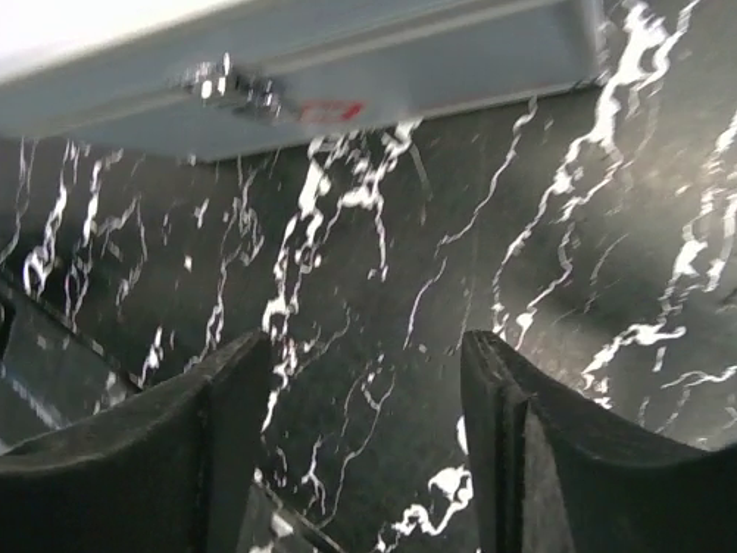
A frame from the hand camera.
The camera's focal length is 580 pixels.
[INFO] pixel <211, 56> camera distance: 19.4 cm
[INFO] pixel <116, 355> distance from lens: 41.8 cm
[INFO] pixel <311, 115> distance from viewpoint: 27.5 cm
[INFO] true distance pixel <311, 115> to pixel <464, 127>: 7.8 cm
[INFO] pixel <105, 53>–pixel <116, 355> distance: 28.0 cm
